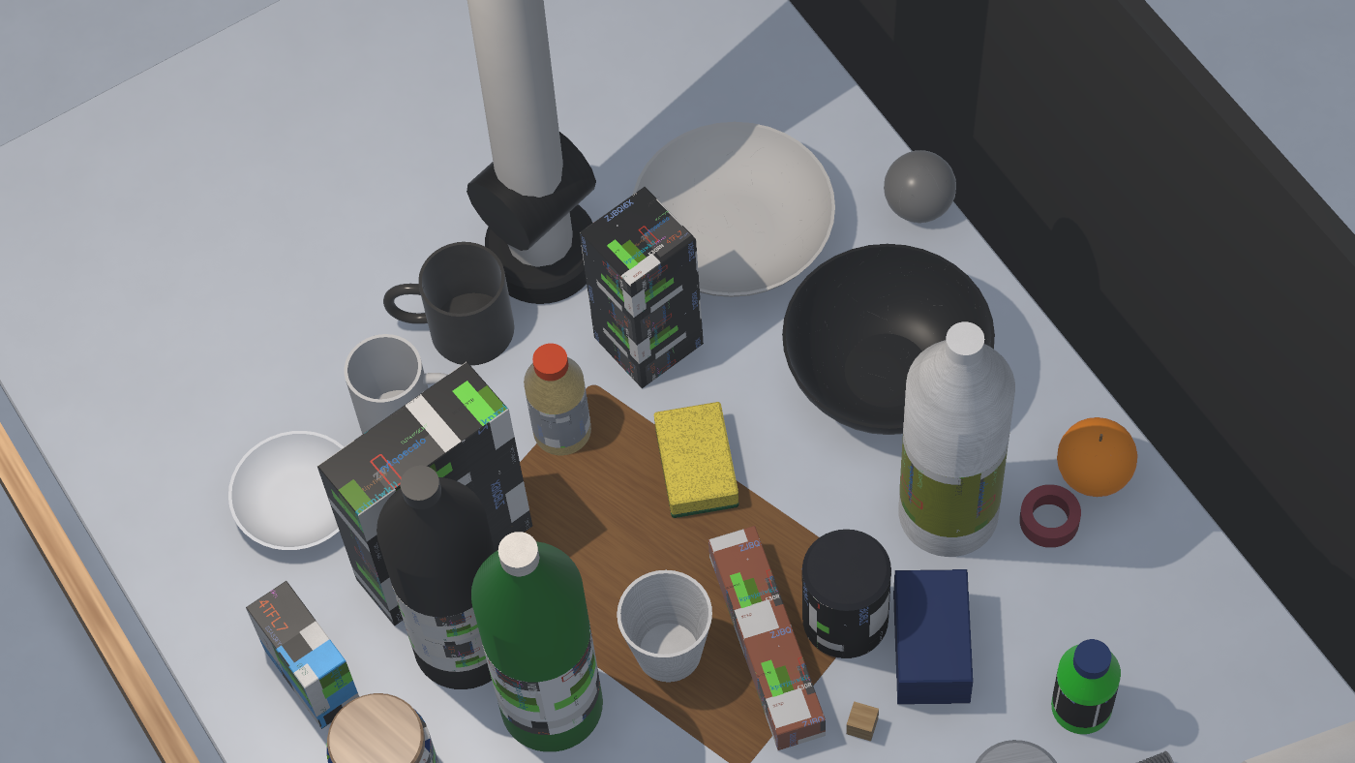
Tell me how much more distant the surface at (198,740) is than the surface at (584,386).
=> 0.71 metres
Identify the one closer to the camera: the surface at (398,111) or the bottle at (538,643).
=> the bottle at (538,643)
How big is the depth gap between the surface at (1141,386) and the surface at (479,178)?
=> 0.42 metres
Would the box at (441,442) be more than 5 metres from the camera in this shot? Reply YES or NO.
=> NO
